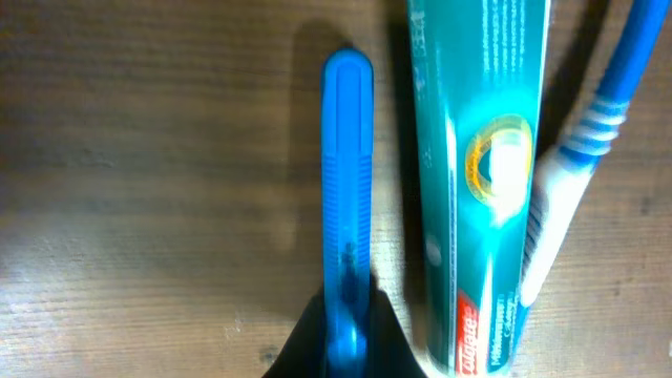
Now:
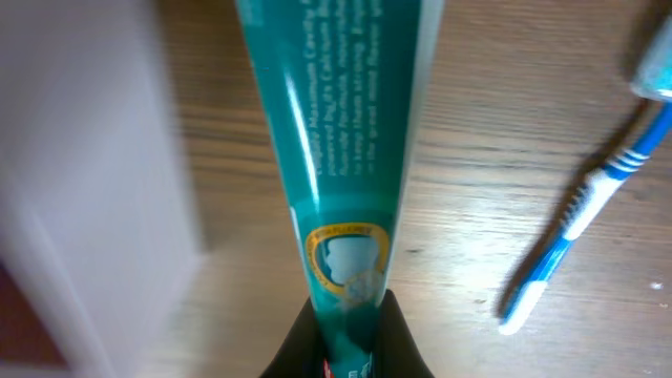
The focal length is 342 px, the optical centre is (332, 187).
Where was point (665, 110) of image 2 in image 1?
out of view
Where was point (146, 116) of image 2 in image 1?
out of view
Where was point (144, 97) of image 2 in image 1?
out of view
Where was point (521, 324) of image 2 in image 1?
out of view
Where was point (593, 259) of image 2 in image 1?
[582, 326]
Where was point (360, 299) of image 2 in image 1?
moved
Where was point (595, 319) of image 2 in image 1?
out of view
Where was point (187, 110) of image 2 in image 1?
out of view
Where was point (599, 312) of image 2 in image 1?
out of view
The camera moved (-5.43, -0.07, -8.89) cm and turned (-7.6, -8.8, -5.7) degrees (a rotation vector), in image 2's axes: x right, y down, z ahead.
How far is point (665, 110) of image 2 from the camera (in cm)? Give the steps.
Match in image 1: out of view, so can't triangulate
Depth by eye ≈ 14.8 cm
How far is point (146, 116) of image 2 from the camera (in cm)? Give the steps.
Match in image 1: out of view, so can't triangulate
Depth by eye ≈ 15.3 cm
